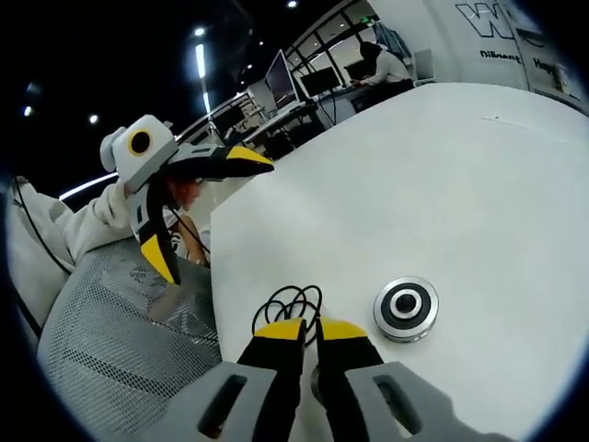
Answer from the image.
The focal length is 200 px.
Which is nearest the camera out of the surface at (x=213, y=267) and the surface at (x=331, y=291)? Answer: the surface at (x=331, y=291)
Would you say the surface at (x=239, y=348) lies more than 11 in from where the camera is? Write 1 for yes and 0 for no. Answer: 0
Is the surface at (x=447, y=323) more in the foreground than the surface at (x=357, y=231)? Write 1 for yes and 0 for no. Answer: 1
Say whether the surface at (x=258, y=184) is located less than 8.2 in from the camera that shot this. Write 1 for yes and 0 for no. Answer: 0
Give me the range from the camera to the surface at (x=202, y=94). Answer: 131.1 in
